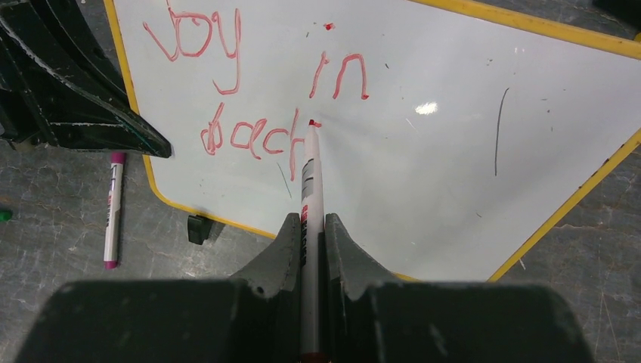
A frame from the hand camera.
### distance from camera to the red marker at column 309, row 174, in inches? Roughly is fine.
approximately 6 inches

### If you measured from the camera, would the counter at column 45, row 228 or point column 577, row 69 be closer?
point column 577, row 69

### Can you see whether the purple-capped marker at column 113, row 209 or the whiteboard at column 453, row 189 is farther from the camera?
the purple-capped marker

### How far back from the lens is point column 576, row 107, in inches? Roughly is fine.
approximately 6 inches

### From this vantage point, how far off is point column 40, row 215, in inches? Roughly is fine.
approximately 13 inches

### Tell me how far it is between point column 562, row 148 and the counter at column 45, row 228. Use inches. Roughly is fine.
approximately 17 inches

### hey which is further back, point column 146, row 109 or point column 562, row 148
point column 146, row 109

